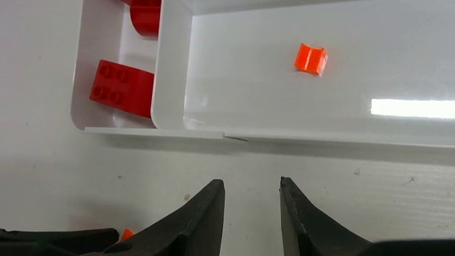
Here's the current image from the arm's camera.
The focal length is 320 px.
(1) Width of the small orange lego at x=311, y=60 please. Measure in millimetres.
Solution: 19
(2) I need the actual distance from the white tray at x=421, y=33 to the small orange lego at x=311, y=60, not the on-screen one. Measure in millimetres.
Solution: 69
